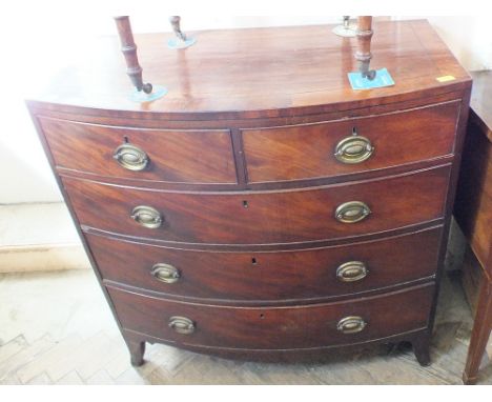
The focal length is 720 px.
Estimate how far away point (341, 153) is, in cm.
172.3
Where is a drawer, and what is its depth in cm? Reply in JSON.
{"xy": [261, 210], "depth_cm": 184.1}
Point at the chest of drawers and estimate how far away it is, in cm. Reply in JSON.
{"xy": [264, 188], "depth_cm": 179.6}
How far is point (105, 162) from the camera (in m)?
1.838
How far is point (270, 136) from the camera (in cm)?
170.3
